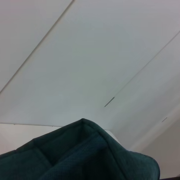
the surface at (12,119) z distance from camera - 48.8 centimetres
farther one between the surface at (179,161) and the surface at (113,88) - the surface at (179,161)
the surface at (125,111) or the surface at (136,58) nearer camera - the surface at (136,58)
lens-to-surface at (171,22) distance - 55.8 centimetres
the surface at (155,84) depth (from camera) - 80.9 centimetres
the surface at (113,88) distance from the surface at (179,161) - 104.1 centimetres
